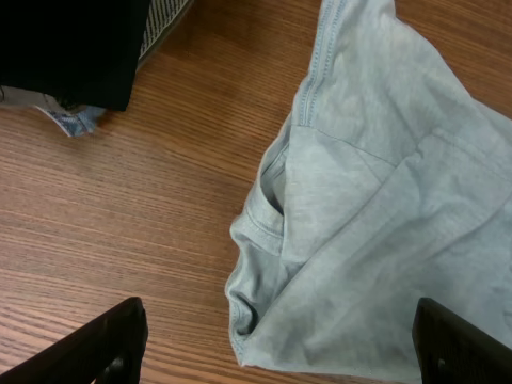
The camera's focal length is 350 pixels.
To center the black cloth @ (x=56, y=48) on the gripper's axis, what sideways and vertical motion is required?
left by 2.8 inches, up by 2.6 inches
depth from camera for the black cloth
~4.3 inches
